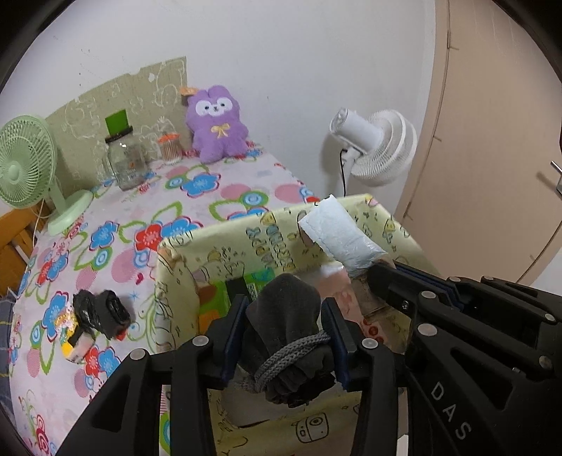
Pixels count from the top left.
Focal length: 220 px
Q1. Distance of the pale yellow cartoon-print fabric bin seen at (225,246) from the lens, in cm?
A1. 17.0 cm.

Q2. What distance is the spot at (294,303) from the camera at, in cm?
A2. 9.2 cm.

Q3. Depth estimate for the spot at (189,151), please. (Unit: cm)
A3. 52.6 cm.

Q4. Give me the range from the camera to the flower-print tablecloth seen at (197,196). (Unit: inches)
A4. 14.3 in.

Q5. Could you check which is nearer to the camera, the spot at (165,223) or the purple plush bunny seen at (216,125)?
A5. The spot at (165,223).

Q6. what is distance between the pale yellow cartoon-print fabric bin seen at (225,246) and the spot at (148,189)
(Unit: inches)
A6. 14.0 in.

